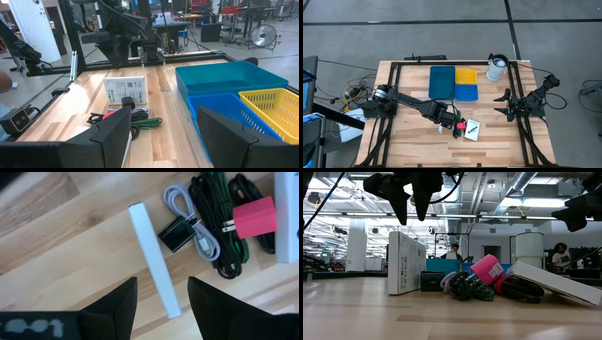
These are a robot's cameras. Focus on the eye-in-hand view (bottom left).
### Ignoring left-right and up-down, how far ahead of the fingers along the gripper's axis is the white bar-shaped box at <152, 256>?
About 0.033 meters.

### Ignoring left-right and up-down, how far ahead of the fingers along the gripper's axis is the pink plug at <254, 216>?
About 0.074 meters.

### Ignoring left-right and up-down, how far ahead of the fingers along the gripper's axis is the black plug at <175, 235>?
About 0.088 meters.

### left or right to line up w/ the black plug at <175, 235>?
Pretty sure it's right.

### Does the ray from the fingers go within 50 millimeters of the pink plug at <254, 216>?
no

